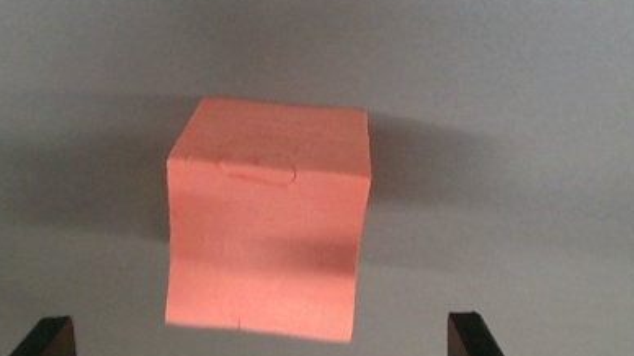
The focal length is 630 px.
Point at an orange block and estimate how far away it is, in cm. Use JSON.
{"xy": [265, 178], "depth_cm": 18.8}
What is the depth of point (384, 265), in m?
0.269
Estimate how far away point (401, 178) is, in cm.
25.5
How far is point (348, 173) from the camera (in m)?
0.187
